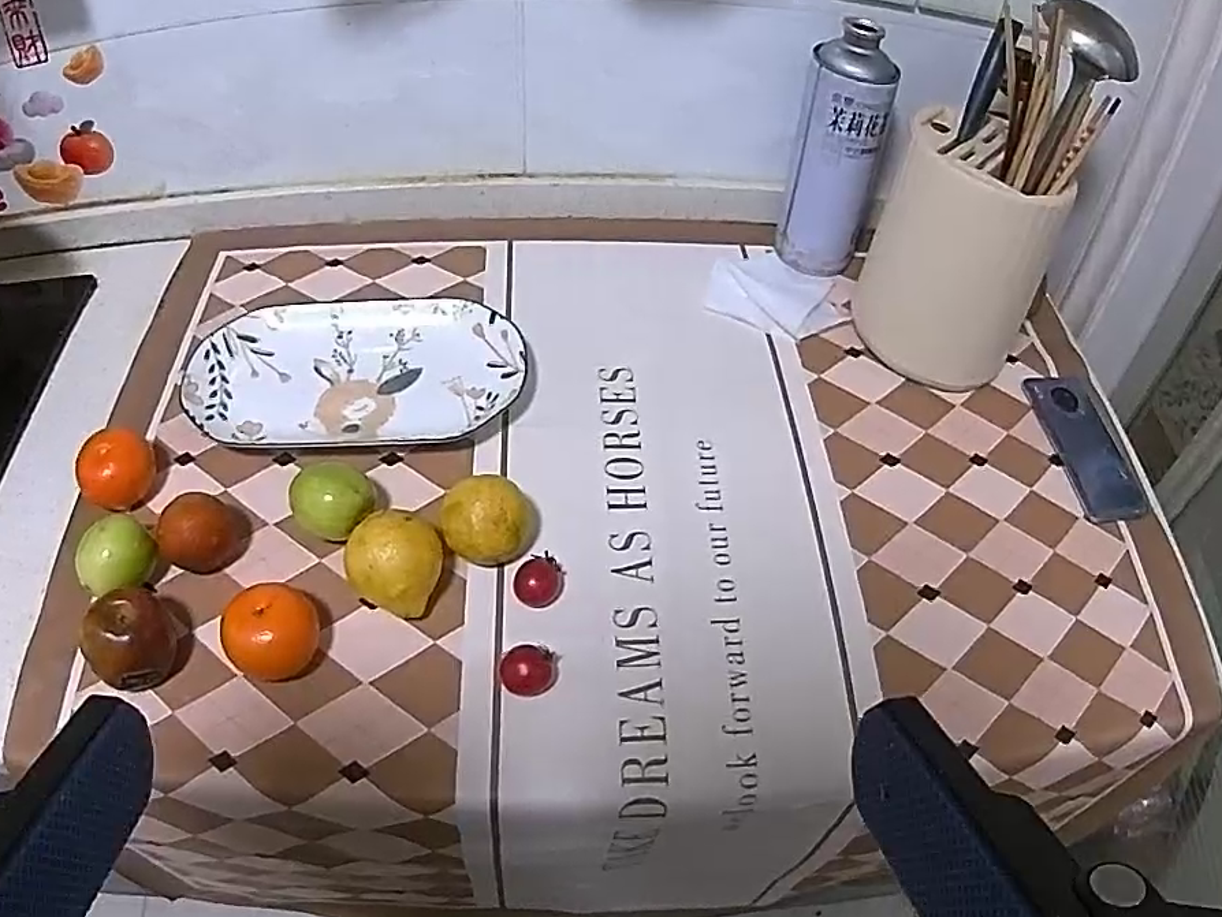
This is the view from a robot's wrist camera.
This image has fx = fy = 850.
Which lies at a shorter distance from the camera: the orange at [269, 630] or the empty oval floral plate at [358, 371]? -> orange
How much length does the empty oval floral plate at [358, 371] have? [millimeters] -> 282
